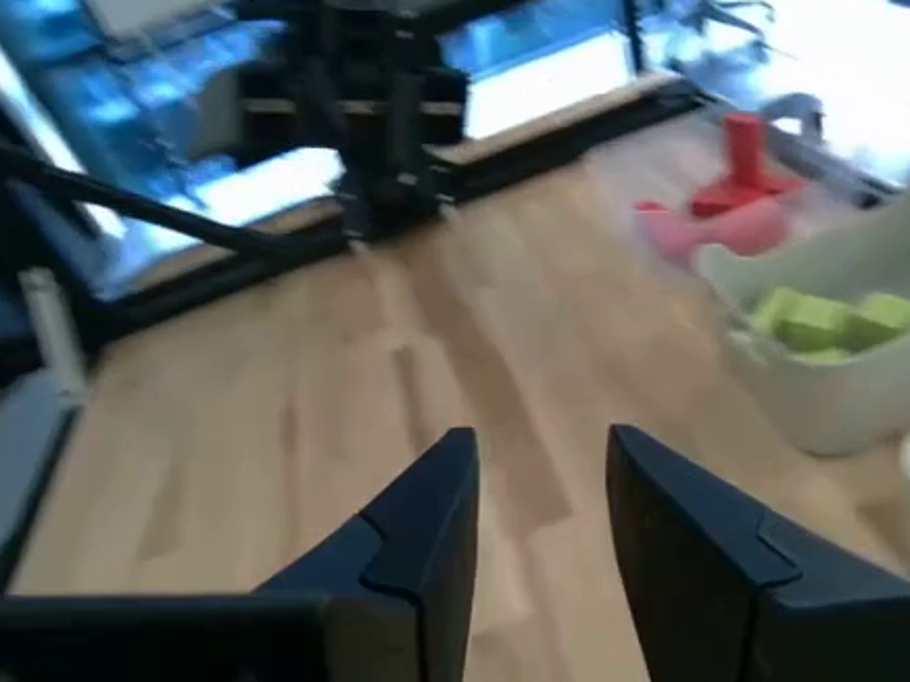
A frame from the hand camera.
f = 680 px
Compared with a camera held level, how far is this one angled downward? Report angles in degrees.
36
